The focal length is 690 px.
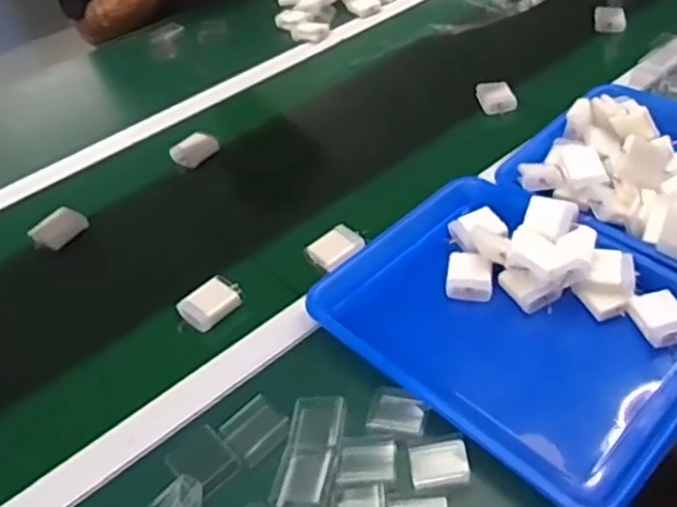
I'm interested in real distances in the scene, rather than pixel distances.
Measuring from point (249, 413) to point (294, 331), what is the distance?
0.302 ft

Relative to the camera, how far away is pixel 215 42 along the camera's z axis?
1101 millimetres

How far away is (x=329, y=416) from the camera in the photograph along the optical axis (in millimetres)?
576

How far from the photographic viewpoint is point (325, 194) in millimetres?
1592

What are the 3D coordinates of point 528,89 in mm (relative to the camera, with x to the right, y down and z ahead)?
(441, -379, 1548)

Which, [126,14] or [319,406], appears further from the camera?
[126,14]

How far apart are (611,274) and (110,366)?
0.656 m

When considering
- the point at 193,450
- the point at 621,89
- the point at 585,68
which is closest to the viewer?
the point at 193,450

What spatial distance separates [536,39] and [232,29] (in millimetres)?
727

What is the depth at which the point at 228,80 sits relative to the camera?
1.080 meters

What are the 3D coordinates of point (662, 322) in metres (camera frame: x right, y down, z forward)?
(0.276, 0.059, 0.564)

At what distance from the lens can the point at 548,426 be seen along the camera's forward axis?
563 millimetres

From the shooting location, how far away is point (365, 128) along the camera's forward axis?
1.563 meters

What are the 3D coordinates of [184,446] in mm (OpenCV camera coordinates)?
(-119, 152, 573)

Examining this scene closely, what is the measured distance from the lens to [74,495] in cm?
58.8

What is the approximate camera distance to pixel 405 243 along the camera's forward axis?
68.4cm

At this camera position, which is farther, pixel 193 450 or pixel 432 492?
pixel 193 450

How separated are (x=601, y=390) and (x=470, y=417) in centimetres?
12.5

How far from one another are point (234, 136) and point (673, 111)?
0.936m

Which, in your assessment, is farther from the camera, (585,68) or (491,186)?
(585,68)

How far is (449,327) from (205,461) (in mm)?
231

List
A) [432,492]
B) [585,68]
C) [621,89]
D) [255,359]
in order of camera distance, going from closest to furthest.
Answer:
1. [432,492]
2. [255,359]
3. [621,89]
4. [585,68]

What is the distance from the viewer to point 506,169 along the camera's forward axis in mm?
735
